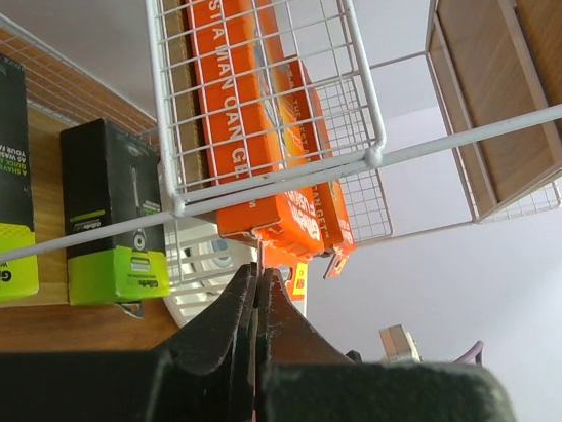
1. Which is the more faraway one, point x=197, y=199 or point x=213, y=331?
It would be point x=197, y=199.
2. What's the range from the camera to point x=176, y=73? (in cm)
Close to 15.9 cm.
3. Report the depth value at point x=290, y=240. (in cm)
Roughly 17.1 cm from the viewpoint.
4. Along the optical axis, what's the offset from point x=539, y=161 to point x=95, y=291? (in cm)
It's 14.2 cm deeper.
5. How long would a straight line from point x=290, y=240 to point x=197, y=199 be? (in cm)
It's about 4.6 cm.
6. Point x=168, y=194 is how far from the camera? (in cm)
14.7 cm or so.
